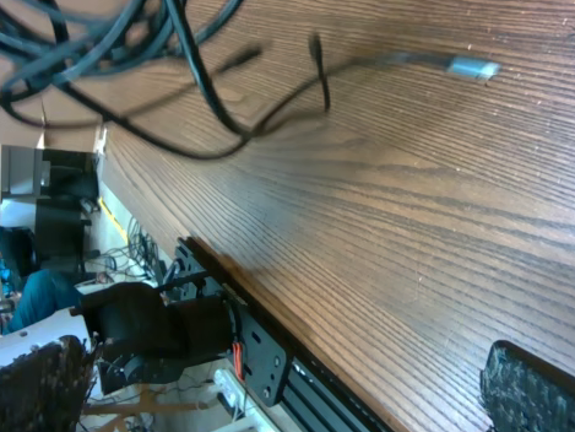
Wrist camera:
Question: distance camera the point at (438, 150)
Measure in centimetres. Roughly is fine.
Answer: 28 cm

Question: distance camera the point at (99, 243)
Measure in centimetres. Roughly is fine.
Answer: 356 cm

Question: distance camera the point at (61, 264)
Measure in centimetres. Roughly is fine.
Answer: 352 cm

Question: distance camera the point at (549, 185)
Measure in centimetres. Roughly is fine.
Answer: 23 cm

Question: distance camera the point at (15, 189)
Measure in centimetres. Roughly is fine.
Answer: 338 cm

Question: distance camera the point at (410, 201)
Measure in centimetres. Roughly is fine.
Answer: 30 cm

